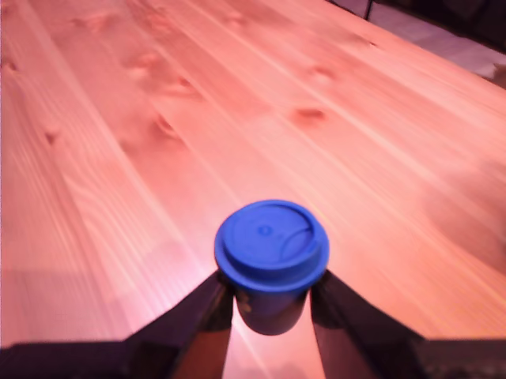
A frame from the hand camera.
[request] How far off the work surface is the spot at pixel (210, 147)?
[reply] 0.0cm
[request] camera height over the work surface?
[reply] 19.4cm
